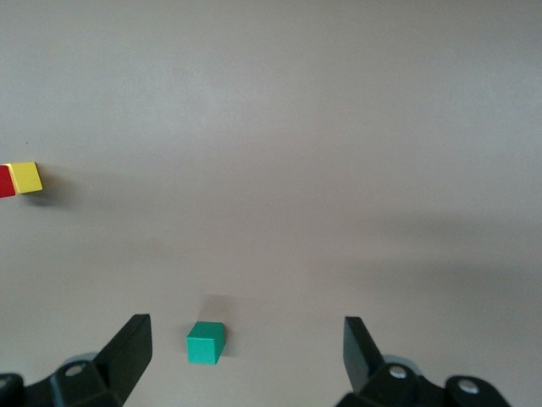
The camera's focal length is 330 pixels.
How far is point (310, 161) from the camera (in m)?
0.505
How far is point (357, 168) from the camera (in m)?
0.498
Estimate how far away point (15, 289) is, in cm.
62.4
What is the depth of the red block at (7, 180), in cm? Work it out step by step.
Physical size ≈ 4.9 cm
Edges: (7, 166), (7, 197)
Size in pixels = 197 − 166 = 31 px
Distance from the camera = focal length × physical size ÷ size in pixels = 330 × 4.9 ÷ 31 = 52.2 cm
